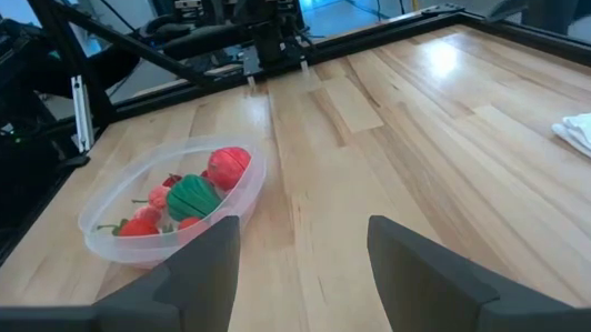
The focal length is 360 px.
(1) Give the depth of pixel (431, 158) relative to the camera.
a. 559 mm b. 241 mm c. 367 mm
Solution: c. 367 mm
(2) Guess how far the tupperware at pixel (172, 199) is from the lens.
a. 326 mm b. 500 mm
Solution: a. 326 mm
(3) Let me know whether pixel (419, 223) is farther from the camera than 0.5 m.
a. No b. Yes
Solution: a. No
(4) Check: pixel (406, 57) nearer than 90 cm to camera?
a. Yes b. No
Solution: a. Yes
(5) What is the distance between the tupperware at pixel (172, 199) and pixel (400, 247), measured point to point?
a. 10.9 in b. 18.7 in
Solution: a. 10.9 in
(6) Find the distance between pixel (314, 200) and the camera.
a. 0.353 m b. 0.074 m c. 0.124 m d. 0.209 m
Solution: a. 0.353 m
